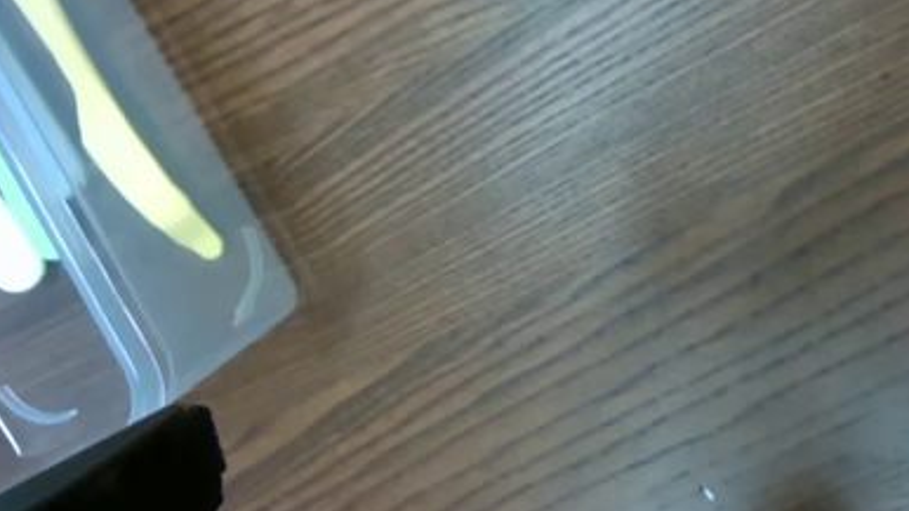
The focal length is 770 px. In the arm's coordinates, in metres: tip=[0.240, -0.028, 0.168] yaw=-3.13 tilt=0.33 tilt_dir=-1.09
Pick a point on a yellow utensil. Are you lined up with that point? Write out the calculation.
Yellow utensil: at (123, 158)
Spot straight below the gripper: (651, 202)
Error right in the image ≈ -0.200 m
Error up in the image ≈ 0.011 m
Image right, in the arm's axes = (cos(yaw), sin(yaw)) = (cos(-3.13), sin(-3.13)) = (-1.000, -0.012)
Image up, in the arm's axes = (-sin(yaw), cos(yaw)) = (0.012, -1.000)
Move = error right · image right + error up · image up = -0.200 · (-1.000, -0.012) + 0.011 · (0.012, -1.000) = (0.200, -0.009) m
Goal = tip + move = (0.240, -0.028) + (0.200, -0.009) = (0.440, -0.037) m
Length of the move = √(0.200² + (-0.009)²) = 0.200 m
Lined up (within 0.02 m)? 0.200 ≥ 0.02, so no
